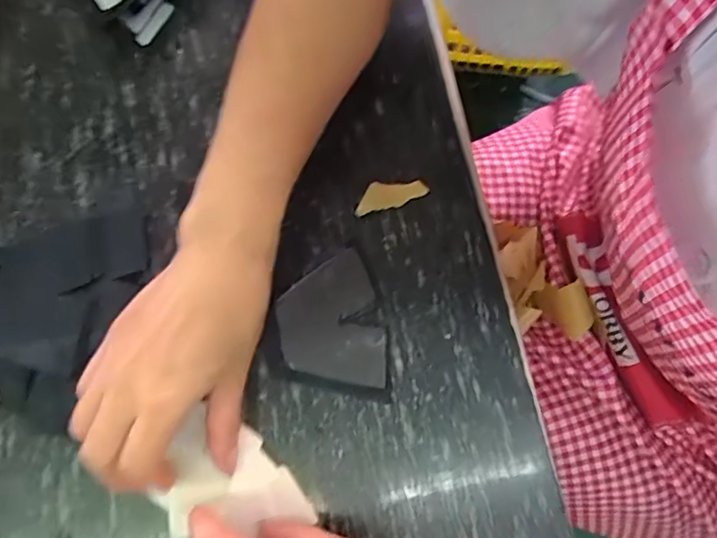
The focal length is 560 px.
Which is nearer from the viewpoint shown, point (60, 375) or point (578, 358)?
point (60, 375)

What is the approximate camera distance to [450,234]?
13.87 inches

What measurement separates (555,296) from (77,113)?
36.9cm

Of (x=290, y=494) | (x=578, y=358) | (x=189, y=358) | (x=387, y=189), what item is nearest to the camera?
(x=189, y=358)

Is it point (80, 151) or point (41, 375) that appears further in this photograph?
point (80, 151)

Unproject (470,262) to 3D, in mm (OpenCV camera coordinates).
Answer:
(69, -4, 347)

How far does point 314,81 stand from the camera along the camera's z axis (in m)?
0.31

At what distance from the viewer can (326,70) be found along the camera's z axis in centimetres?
30.9

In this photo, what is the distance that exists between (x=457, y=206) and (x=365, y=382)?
123 mm

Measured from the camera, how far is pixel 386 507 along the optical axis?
1.025ft

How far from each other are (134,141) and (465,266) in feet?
0.77

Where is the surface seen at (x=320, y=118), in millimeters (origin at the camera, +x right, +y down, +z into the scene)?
(-21, -85, 318)

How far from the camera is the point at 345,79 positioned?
32.4 cm

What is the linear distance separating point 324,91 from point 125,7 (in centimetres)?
16.8

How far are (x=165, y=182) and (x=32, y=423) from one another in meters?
0.16

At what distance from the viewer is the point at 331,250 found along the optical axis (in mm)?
352

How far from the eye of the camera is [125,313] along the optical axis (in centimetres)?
28.8

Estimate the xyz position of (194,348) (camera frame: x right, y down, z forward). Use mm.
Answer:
(-77, 37, 264)

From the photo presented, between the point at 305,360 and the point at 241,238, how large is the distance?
9.2cm

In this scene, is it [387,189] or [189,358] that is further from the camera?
[387,189]

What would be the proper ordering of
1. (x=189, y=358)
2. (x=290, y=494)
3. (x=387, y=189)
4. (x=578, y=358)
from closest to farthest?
(x=189, y=358) → (x=290, y=494) → (x=387, y=189) → (x=578, y=358)

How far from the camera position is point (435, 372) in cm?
33.1

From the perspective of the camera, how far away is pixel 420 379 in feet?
1.08
